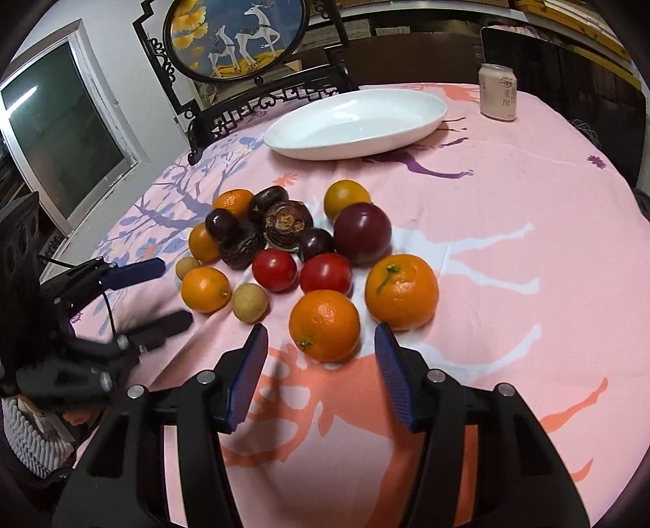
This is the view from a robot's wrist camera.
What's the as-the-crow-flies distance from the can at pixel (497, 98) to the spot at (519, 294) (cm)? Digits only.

32.9

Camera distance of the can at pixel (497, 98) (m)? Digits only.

0.240

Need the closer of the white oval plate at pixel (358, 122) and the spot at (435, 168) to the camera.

spot at (435, 168)

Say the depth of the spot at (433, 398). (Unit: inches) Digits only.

2.5

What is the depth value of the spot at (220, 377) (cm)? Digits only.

7.4

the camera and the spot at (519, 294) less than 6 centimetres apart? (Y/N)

N

